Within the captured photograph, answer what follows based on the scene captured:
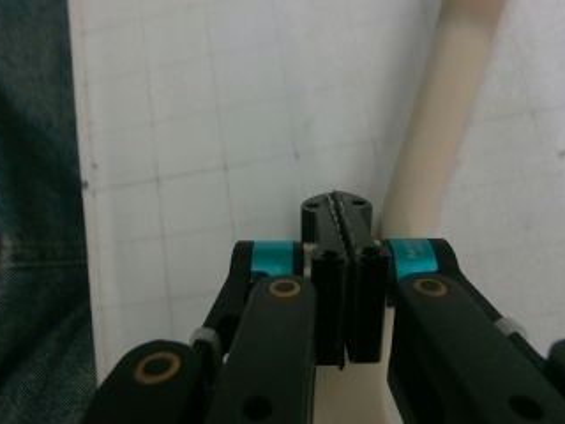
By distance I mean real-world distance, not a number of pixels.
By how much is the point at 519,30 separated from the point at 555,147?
0.123 feet

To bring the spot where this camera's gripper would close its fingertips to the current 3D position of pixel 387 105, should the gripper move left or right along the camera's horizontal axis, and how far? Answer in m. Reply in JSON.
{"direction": "right", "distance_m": 0.021}

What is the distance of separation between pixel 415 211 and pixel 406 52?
0.165 ft

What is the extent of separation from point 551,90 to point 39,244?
0.22m

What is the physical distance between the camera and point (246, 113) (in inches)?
4.90

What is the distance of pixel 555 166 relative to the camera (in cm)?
10.8

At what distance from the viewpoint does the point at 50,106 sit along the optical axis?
18.8 cm

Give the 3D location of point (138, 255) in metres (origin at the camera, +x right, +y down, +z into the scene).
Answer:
(-0.046, 0.014, 0.124)

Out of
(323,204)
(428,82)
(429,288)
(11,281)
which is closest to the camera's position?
(429,288)

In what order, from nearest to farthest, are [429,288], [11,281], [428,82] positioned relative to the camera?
[429,288]
[428,82]
[11,281]

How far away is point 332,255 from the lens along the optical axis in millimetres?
74

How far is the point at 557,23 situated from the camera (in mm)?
113

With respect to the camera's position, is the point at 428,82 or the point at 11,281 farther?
the point at 11,281

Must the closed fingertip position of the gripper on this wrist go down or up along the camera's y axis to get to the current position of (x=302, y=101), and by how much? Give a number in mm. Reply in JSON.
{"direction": "up", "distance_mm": 42}

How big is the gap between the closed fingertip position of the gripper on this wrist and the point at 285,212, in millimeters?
14

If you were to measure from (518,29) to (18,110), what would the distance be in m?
0.21

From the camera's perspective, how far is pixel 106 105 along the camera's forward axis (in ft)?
0.43

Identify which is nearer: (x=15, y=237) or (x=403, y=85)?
(x=403, y=85)

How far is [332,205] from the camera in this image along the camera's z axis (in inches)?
3.67

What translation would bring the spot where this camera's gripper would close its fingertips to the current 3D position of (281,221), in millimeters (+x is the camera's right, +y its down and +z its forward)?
(-12, -3, 6)

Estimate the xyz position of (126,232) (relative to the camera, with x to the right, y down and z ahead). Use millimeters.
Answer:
(-51, 7, 126)

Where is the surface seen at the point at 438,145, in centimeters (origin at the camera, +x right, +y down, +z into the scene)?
(4.6, -2.0, 11.3)

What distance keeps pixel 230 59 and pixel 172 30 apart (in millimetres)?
24

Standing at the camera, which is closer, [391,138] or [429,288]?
[429,288]

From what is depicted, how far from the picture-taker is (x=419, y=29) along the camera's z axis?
119 millimetres

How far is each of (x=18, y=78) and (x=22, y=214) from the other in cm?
6.7

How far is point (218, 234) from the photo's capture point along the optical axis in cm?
12.1
